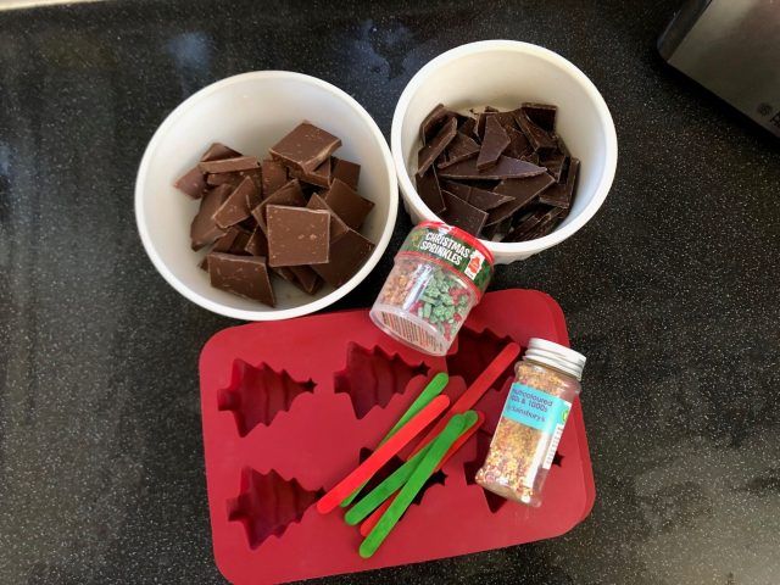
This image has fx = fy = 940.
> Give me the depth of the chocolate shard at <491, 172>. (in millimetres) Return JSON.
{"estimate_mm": 625}
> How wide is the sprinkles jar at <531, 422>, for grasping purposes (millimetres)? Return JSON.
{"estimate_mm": 39}
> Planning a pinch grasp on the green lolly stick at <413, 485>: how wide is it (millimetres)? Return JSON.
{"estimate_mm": 9}
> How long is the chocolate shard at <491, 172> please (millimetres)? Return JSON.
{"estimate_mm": 70}
